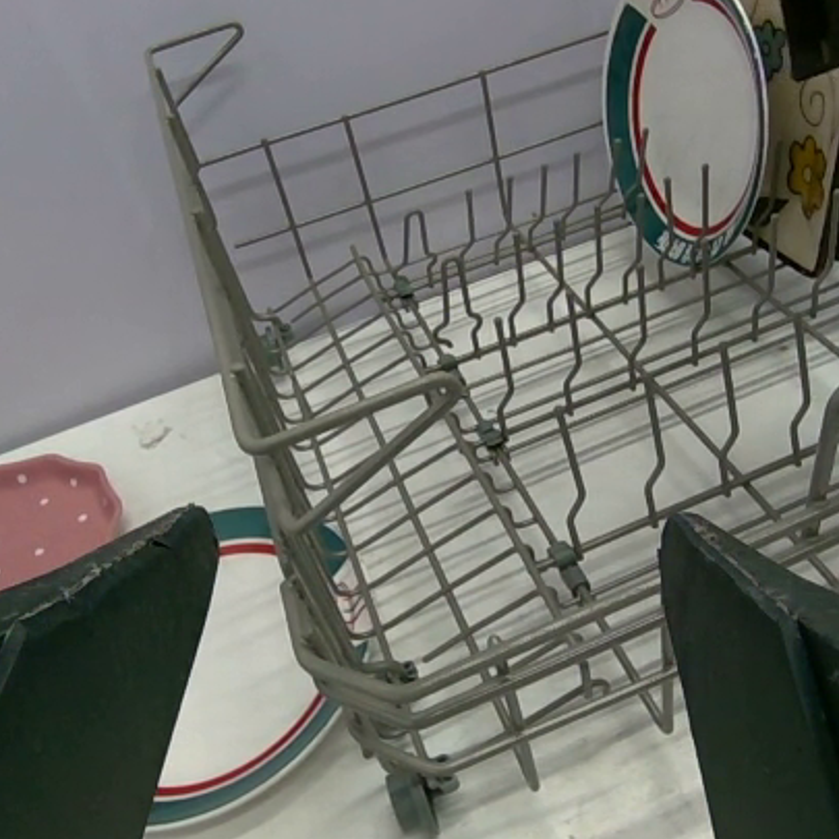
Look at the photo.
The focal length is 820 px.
**Camera distance of the round plate at (255, 717)?
A. 26.8 cm B. 42.4 cm**
B. 42.4 cm

**Do I correct left or right to get aligned with the round plate at (255, 717)?
A. left B. right**
A. left

